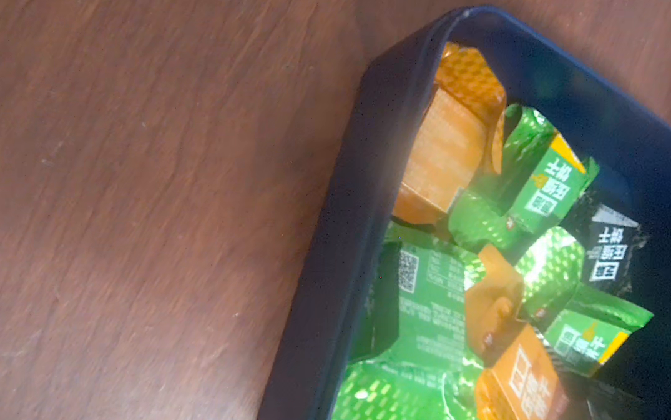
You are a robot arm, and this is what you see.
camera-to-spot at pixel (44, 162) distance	151 millimeters
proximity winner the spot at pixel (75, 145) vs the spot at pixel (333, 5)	The spot at pixel (75, 145)
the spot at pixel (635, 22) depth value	233 millimeters
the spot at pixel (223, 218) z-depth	169 millimeters
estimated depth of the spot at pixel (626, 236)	210 millimeters
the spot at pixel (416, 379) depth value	149 millimeters
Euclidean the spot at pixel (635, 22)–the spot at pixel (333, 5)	184 millimeters
